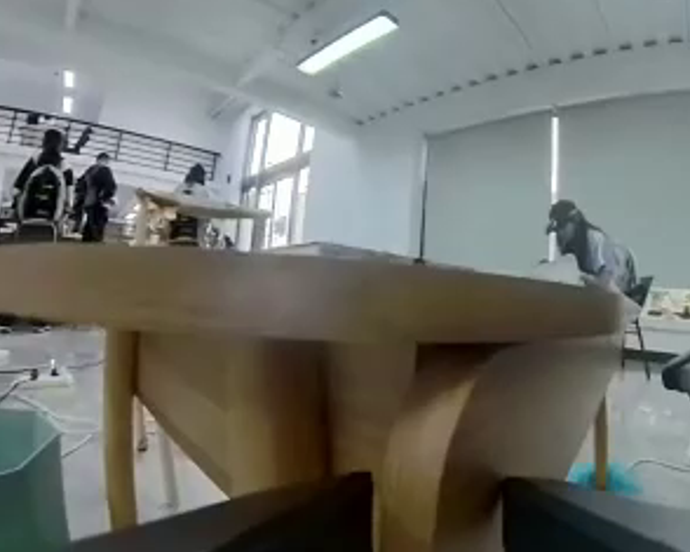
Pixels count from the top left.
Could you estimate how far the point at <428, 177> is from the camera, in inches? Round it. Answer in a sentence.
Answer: The range from the camera to the point at <428, 177> is 177in.
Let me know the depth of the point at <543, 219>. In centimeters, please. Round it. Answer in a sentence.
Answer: The point at <543, 219> appears at a camera distance of 329cm.
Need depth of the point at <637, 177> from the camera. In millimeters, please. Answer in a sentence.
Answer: The camera is separated from the point at <637, 177> by 2553mm.
